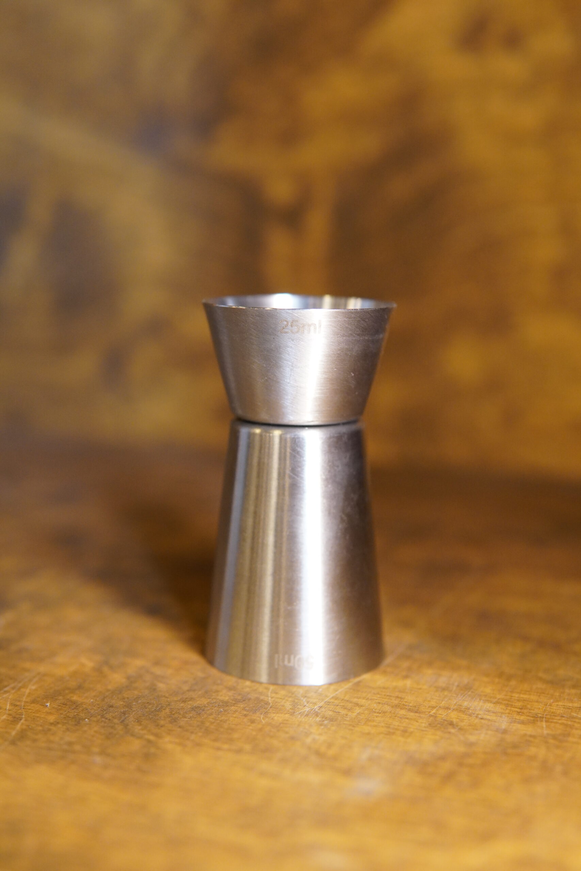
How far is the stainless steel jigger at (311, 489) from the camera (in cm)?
24.9
